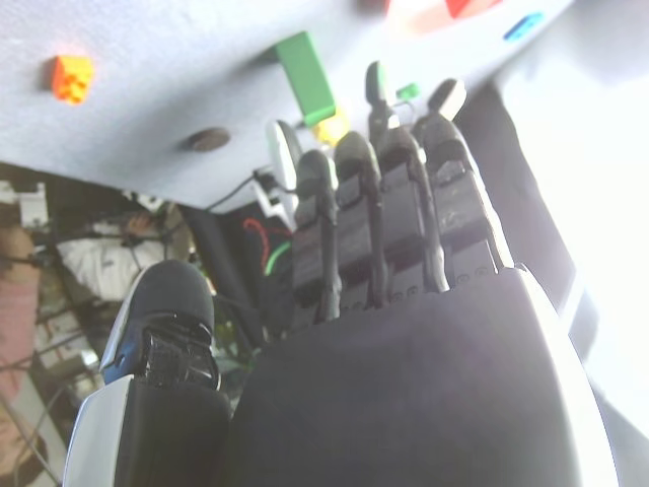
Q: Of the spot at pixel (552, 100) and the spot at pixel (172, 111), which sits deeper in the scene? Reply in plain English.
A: The spot at pixel (552, 100) is further.
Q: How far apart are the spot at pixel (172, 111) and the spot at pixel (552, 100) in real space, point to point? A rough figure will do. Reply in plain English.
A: I'd say 53 cm.
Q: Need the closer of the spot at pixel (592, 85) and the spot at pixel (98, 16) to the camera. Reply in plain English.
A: The spot at pixel (98, 16) is in front.
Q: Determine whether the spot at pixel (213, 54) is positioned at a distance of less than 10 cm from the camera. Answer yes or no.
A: no
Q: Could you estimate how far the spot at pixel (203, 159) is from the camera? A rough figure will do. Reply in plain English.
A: Approximately 42 cm.
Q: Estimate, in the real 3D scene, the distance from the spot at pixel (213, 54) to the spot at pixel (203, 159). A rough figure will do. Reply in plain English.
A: 20 cm
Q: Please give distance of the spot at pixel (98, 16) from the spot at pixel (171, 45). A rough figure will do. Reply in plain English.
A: approx 5 cm
